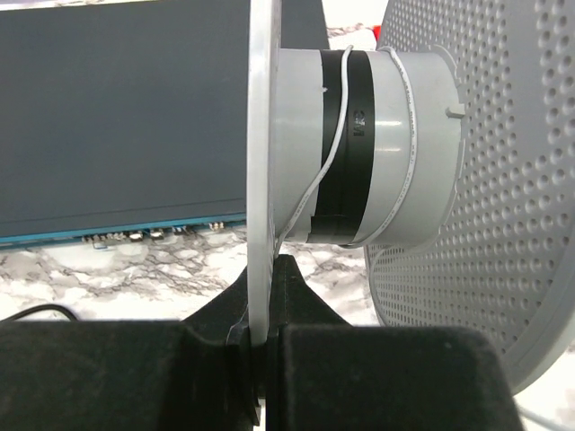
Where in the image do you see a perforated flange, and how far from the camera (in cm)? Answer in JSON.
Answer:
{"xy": [503, 180], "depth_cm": 9.5}

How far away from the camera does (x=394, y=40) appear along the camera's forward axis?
17.1 cm

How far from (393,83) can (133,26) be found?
0.423 meters

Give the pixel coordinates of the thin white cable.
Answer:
(331, 153)

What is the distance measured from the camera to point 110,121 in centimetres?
39.2

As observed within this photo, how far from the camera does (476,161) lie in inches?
4.15

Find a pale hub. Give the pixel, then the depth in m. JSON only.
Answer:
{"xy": [382, 135], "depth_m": 0.115}

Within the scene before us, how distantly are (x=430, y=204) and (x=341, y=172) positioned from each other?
0.033m

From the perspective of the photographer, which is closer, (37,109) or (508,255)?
(508,255)

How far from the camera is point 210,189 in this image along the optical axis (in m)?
0.376

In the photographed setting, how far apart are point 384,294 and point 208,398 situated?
0.471 feet

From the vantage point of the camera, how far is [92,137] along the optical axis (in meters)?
0.387

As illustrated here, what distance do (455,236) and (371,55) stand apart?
0.069m

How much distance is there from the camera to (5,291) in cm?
38.6

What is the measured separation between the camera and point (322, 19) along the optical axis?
43.3 centimetres

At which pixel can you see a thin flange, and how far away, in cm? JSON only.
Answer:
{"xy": [261, 153], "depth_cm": 6.2}

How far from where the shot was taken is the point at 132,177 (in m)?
0.377

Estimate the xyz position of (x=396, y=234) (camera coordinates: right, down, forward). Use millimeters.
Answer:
(40, 6, 133)

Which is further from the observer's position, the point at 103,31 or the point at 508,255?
the point at 103,31

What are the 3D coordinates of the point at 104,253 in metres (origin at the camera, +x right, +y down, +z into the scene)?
(-0.212, 0.039, 0.400)
